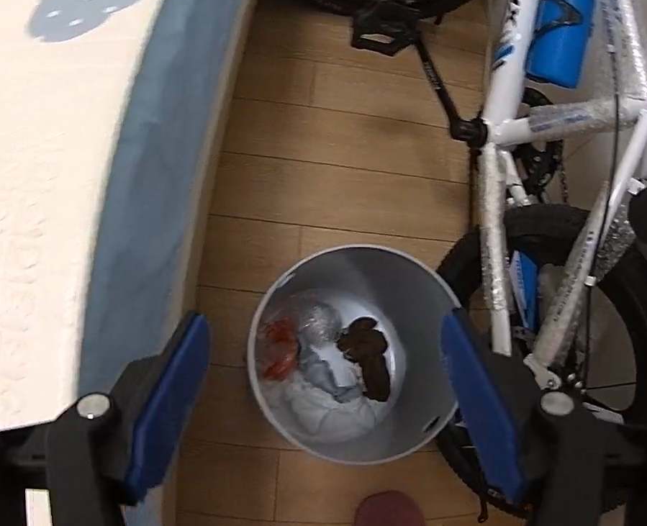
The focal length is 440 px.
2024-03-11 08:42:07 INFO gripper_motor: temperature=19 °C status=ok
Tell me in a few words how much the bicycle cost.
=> Can't tell from the photo.
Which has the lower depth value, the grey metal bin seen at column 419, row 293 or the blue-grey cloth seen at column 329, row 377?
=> The grey metal bin.
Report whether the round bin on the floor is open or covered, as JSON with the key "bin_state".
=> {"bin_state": "open"}
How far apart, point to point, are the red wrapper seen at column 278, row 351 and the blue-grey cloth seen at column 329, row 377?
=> About 9.2 centimeters.
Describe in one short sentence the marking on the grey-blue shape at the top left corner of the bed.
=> It has small white spots on it.
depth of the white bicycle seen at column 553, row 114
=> About 44.5 centimeters.
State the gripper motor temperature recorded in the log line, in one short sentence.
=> The gripper motor temperature was 19 °C.
